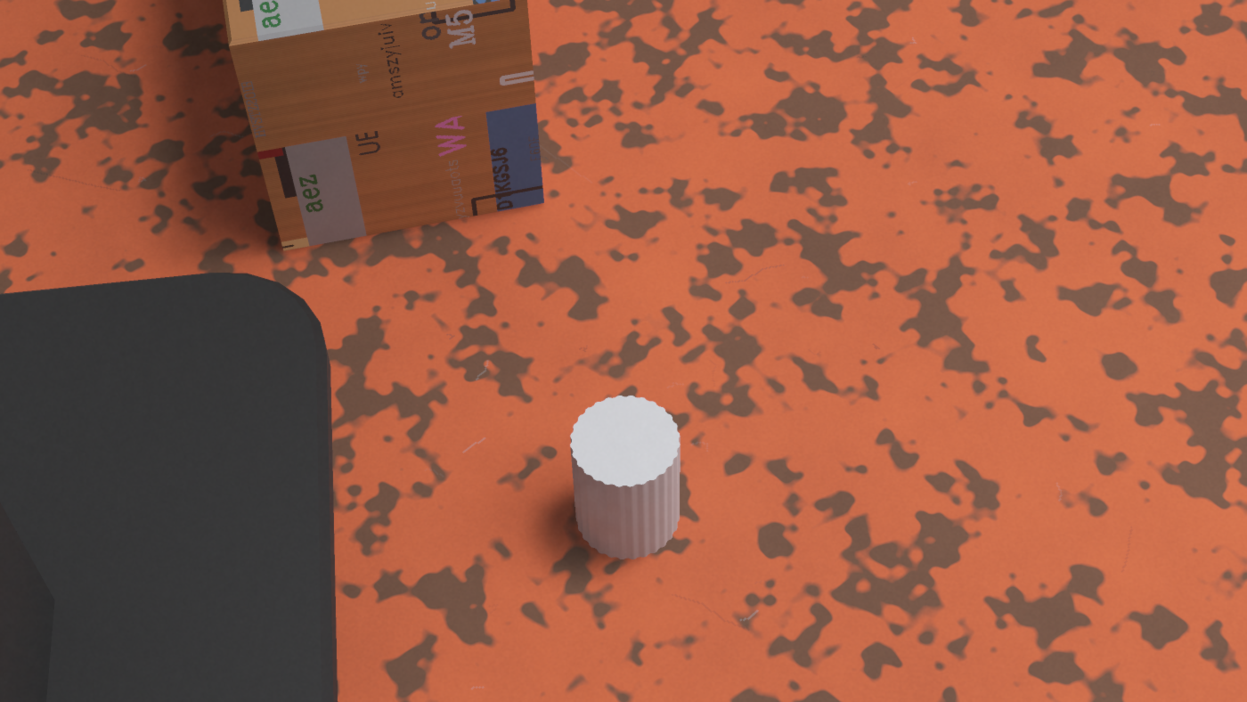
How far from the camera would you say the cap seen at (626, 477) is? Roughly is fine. about 0.35 metres
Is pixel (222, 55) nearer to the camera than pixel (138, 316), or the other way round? pixel (138, 316)
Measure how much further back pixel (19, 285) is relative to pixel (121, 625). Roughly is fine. about 0.07 metres
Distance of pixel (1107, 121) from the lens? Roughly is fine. about 0.45 metres
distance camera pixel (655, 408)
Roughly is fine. about 0.36 metres
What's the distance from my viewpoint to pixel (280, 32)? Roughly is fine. about 0.37 metres
